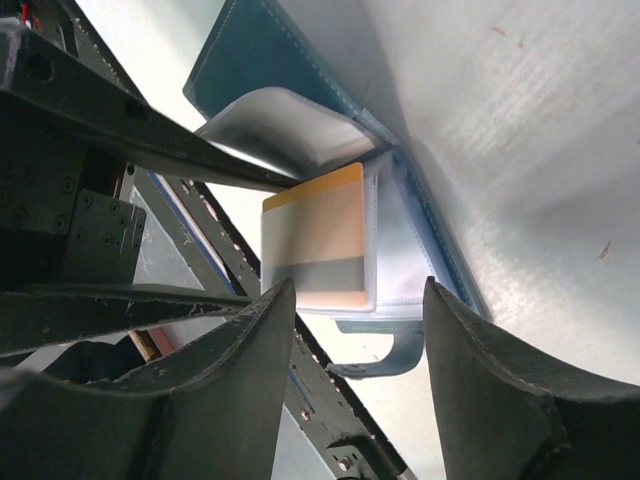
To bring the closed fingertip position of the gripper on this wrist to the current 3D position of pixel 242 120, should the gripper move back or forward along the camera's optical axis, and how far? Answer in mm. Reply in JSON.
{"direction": "forward", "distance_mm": 33}

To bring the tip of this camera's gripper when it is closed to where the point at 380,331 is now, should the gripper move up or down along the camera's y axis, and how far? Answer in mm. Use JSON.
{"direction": "down", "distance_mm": 32}

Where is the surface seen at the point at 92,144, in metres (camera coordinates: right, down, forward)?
(-0.087, -0.037, 0.175)

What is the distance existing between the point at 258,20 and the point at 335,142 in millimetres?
53

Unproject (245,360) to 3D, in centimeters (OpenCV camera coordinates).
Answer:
(-1.4, 2.3, 8.6)

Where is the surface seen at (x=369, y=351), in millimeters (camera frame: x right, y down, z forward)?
(30, 66, 252)

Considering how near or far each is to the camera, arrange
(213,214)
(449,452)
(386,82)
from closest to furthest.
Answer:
(449,452) → (386,82) → (213,214)

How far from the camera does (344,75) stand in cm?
16.9

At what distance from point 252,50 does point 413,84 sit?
0.069 meters

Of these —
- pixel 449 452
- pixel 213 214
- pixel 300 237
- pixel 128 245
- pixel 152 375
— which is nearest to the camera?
pixel 152 375

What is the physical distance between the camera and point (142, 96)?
0.347 m

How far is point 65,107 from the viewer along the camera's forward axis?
0.486 ft

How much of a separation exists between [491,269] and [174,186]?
0.961 ft

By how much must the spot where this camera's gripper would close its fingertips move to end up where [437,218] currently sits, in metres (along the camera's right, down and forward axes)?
(0.032, -0.025, 0.014)

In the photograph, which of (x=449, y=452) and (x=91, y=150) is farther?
(x=91, y=150)

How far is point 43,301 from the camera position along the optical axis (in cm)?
14.9

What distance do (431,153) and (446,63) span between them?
0.104 ft

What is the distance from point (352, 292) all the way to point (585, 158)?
8.6 cm

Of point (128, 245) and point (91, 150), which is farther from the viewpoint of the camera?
point (128, 245)

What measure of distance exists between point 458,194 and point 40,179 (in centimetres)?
15.0

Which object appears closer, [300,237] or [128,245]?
[300,237]

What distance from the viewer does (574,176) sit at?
11.6 cm

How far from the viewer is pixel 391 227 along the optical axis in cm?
16.9

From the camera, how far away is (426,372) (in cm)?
21.8

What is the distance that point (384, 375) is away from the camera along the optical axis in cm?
19.3

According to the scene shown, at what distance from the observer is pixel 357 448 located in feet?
1.024

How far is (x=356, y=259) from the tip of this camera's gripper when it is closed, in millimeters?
12
